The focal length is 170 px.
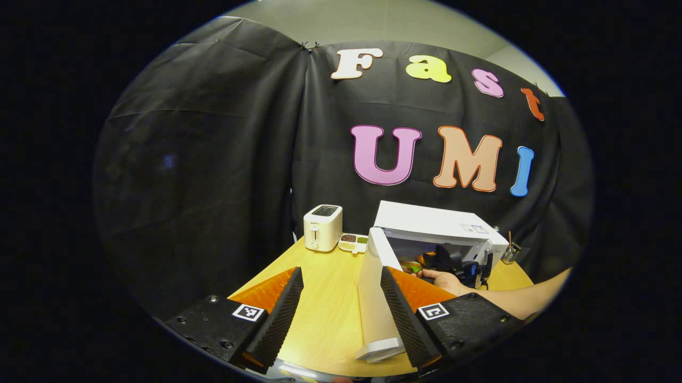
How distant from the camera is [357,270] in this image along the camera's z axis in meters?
0.505

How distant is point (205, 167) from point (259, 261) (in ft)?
1.736

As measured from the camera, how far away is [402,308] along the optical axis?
7.6cm

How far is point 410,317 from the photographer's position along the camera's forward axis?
0.064m

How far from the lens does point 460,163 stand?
587 mm

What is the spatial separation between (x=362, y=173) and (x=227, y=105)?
2.140ft

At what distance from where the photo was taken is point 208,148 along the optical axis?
0.426m

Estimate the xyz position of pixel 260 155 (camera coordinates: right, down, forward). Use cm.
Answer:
(-33.4, -18.8, 63.7)

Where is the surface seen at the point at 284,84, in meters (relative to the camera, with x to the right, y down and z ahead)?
(-0.280, -0.619, 0.638)

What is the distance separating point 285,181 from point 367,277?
62.3cm

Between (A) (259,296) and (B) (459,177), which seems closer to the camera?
(A) (259,296)

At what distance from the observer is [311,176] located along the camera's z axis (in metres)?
0.813

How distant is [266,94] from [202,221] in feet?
2.072

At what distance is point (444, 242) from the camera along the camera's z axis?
0.334 meters

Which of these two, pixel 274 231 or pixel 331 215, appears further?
pixel 274 231

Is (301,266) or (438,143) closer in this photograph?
(301,266)

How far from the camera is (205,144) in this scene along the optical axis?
413 mm
